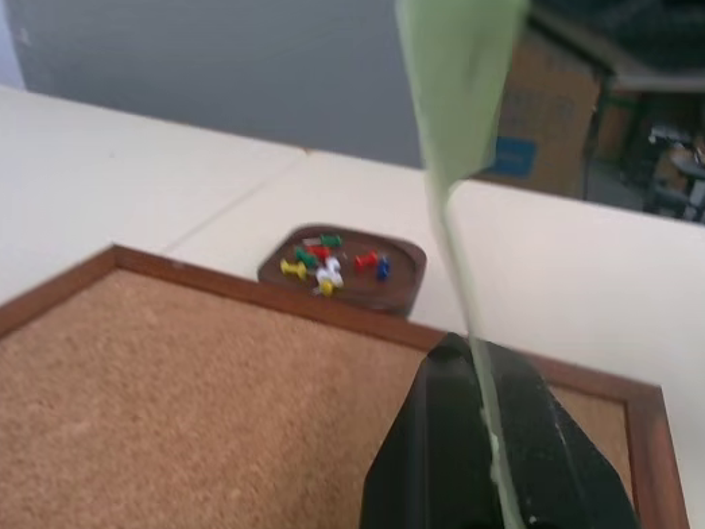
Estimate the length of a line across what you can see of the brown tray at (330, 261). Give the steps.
True size ≈ 8.7 cm
Opposite edges: (278, 248), (421, 284)
Apparent size = √((421 − 278)² + (284 − 248)²) = 147 px
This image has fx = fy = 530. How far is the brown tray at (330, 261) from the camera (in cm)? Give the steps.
Depth = focal length × true size ÷ apparent size = 530 × 8.7 ÷ 147 = 31.4 cm
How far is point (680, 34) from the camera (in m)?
0.07
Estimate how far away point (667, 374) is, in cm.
27.8
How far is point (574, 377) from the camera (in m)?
0.25
